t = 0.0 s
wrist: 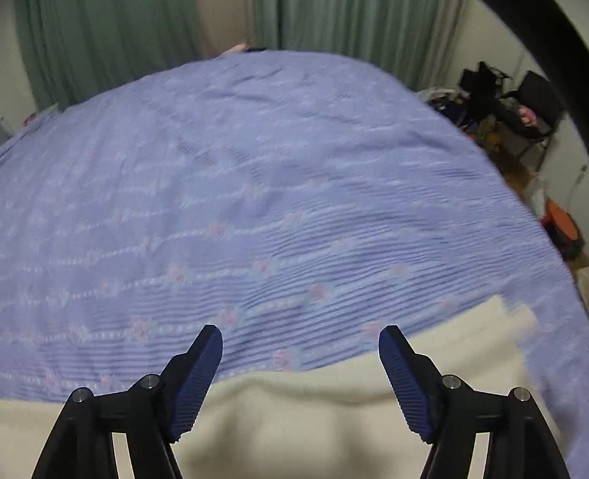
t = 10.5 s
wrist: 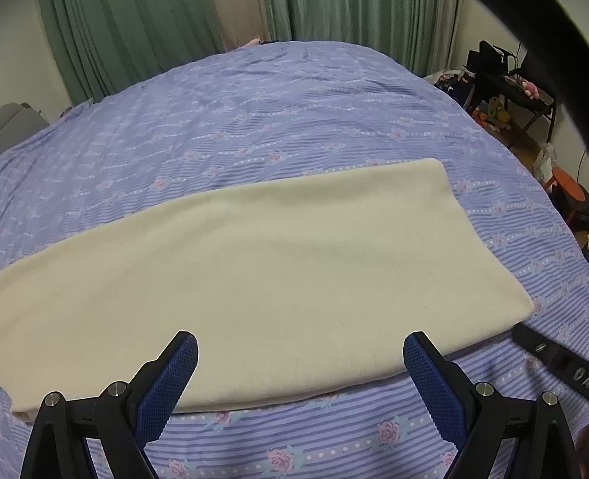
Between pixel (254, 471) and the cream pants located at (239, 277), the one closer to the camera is pixel (254, 471).
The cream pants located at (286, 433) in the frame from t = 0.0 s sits 17 cm from the camera.
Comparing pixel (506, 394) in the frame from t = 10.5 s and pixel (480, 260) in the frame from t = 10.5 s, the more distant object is pixel (480, 260) in the frame from t = 10.5 s.
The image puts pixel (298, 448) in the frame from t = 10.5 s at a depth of 16 cm.
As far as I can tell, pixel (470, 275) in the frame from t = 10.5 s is 24 cm from the camera.
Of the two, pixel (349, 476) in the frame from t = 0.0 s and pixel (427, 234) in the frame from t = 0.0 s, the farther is pixel (427, 234) in the frame from t = 0.0 s.
